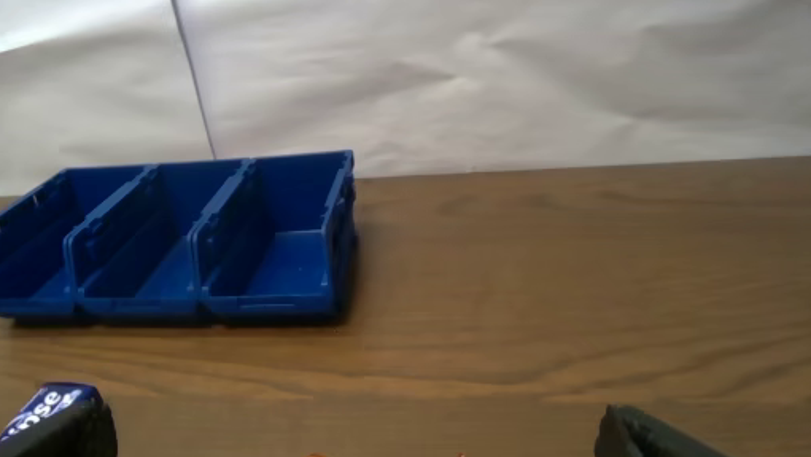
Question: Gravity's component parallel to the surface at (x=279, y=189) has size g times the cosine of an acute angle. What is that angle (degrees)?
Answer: 2

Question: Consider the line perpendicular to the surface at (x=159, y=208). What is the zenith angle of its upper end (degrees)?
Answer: 88

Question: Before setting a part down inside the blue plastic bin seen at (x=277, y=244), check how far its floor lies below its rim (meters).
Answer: 0.078

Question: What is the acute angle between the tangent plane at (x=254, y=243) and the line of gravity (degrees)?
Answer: 4

